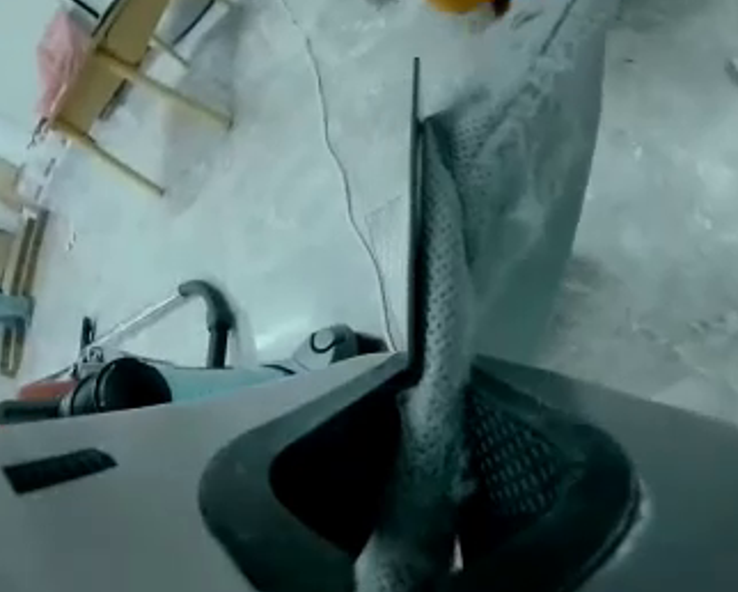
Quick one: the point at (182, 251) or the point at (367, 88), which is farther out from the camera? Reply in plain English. The point at (182, 251), by depth.
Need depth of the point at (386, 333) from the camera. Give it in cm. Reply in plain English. Somewhere near 53.6 cm.
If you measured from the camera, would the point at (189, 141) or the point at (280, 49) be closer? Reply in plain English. That would be the point at (280, 49).
